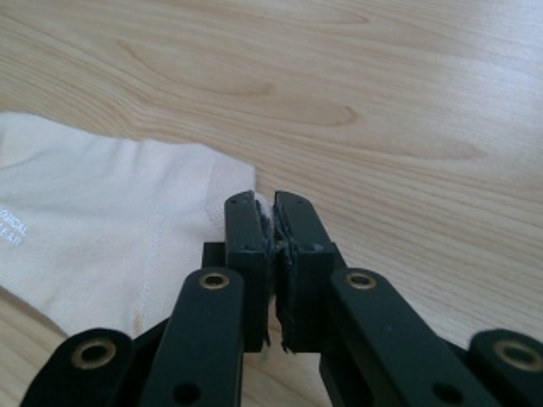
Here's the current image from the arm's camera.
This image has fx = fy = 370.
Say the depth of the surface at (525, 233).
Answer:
13.5 cm
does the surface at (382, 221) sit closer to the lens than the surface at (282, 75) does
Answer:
Yes
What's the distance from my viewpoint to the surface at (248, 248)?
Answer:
7.8 cm
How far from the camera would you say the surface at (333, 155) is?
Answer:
15.5 cm
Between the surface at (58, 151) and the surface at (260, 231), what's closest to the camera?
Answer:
The surface at (260, 231)
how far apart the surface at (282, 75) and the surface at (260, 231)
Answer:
11.7 cm
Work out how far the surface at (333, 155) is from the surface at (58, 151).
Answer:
12.1 cm
